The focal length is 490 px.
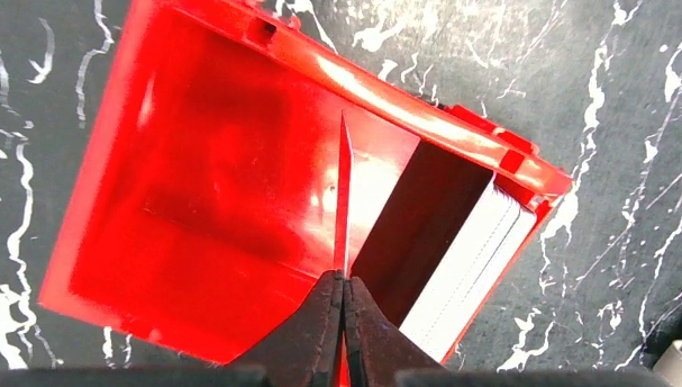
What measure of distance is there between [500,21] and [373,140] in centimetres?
7.7

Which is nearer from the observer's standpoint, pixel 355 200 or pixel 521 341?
pixel 355 200

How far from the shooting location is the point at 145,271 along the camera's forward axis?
195 millimetres

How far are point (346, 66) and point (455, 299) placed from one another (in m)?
0.112

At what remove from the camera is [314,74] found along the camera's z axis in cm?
14.7

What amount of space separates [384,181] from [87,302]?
0.139 metres

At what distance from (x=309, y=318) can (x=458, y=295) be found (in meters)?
0.116

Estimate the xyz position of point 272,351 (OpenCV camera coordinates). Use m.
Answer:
(-0.012, 0.029, 0.086)

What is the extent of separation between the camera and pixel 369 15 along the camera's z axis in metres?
0.216

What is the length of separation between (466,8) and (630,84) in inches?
3.58

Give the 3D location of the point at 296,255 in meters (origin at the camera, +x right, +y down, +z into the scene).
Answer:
(-0.023, 0.032, 0.251)

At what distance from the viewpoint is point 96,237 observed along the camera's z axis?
17.0 cm

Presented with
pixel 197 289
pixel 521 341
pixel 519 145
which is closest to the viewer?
pixel 519 145

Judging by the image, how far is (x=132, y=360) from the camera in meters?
0.270

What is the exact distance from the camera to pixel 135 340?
265mm

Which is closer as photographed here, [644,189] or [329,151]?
[329,151]

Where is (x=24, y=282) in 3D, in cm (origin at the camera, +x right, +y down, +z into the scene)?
(-16.4, 4.6, 24.9)

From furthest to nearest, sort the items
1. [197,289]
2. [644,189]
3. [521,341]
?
[521,341]
[644,189]
[197,289]

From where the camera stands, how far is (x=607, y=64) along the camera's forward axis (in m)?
0.230

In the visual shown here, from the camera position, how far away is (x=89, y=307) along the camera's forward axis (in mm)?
167

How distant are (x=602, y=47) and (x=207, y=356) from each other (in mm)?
220

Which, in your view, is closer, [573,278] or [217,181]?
[217,181]

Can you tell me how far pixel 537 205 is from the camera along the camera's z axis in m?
0.195
